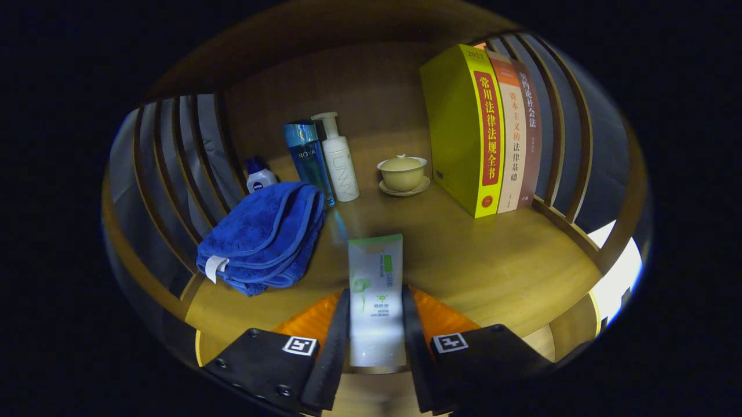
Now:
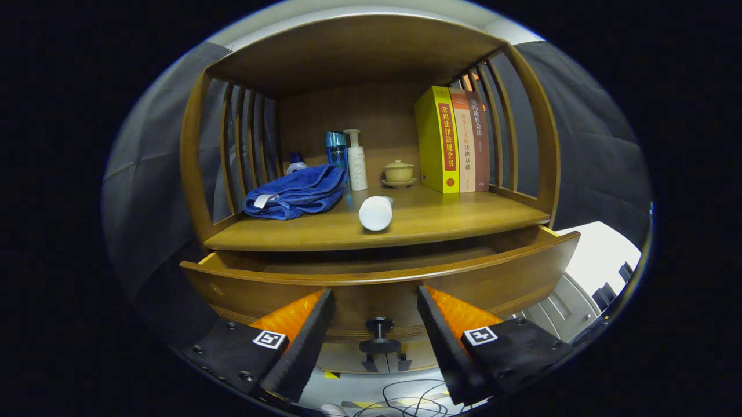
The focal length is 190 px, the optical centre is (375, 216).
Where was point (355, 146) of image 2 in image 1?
[332, 138]
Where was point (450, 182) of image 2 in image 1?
[486, 201]
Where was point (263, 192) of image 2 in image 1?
[211, 252]
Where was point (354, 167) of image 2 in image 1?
[336, 170]
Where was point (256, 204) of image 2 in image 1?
[207, 274]
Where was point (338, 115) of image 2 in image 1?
[304, 95]
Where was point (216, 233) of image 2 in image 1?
[188, 308]
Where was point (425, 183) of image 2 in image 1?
[441, 185]
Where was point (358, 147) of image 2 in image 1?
[338, 140]
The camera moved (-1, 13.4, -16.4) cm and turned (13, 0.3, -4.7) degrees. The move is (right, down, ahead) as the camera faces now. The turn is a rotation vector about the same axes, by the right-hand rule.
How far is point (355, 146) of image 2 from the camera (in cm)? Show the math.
In image 1: (332, 138)
Lens distortion: too large to triangulate
Estimated depth ≈ 50.8 cm
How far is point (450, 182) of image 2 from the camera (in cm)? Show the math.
In image 1: (486, 201)
Lens distortion: too large to triangulate
Estimated depth ≈ 40.5 cm
